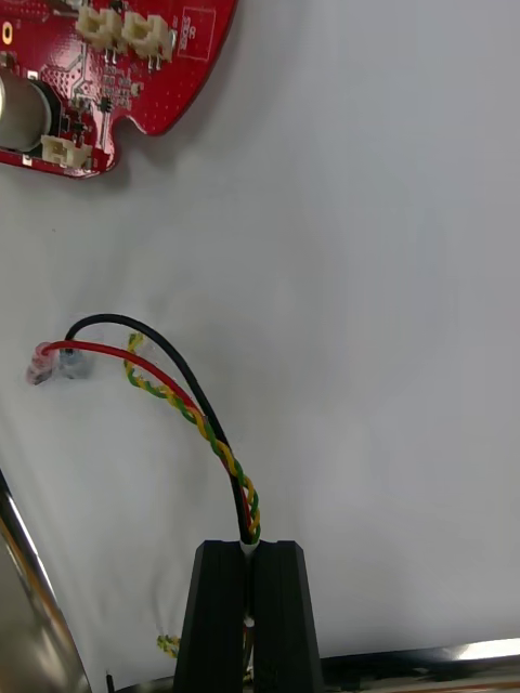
**Depth comparison between pixel (427, 181) and pixel (354, 475): which is farther?**
pixel (354, 475)

**For this image, determine the depth of pixel (220, 538). Give it in millimetres. A rough figure will do.**
143 mm

**Give me the depth of pixel (394, 348). Give it in millimetres. A rough figure will do.**
120 mm

**Which lies at the greater depth: pixel (335, 429) or pixel (211, 140)?**
pixel (335, 429)

**What depth would a depth sensor at the camera report for pixel (27, 128)? Give it in millimetres. A rough figure will do.**
94 mm

**From pixel (354, 475), how far is pixel (427, 181)? Give it in millimetres. A rough figure will do.**
87 mm

